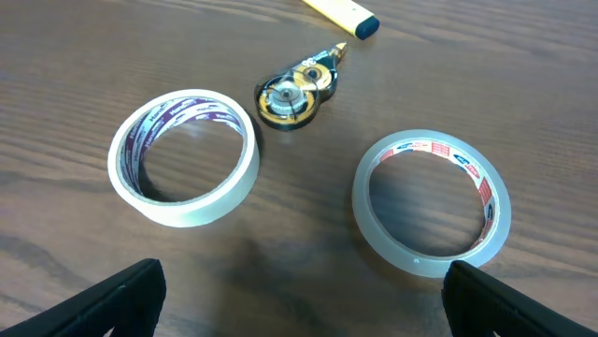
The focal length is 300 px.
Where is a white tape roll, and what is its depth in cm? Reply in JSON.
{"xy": [185, 106], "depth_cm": 21.3}
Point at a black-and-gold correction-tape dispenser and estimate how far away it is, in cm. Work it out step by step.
Pixel: (291, 92)
Edge pixels: (258, 114), (337, 76)
Size in pixels = √((337 − 258)² + (114 − 76)²) = 88 px
Physical size ≈ 6.8 cm
Distance = focal length × physical size ÷ size in pixels = 300 × 6.8 ÷ 88 = 23.2 cm
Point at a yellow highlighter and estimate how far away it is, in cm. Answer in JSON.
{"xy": [341, 15], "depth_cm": 26.6}
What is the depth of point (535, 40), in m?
0.262
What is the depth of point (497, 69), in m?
0.246
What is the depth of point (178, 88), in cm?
24.1
